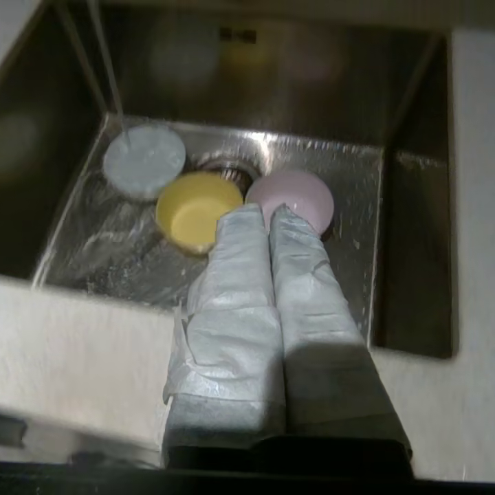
Prompt: Looking at the picture, what's the actual width of the white bowl at pixel column 144, row 159?
A: 0.116 meters B: 0.511 meters C: 1.072 meters D: 0.244 meters
Response: A

Prompt: What distance separates the yellow bowl at pixel column 193, row 210 from the white bowl at pixel column 144, row 159?
A: 0.191 meters B: 0.100 meters C: 0.052 meters D: 0.027 meters
Response: B

Prompt: camera to the yellow bowl at pixel column 193, row 210 distance pls
A: 0.593 meters B: 0.867 meters
Response: A

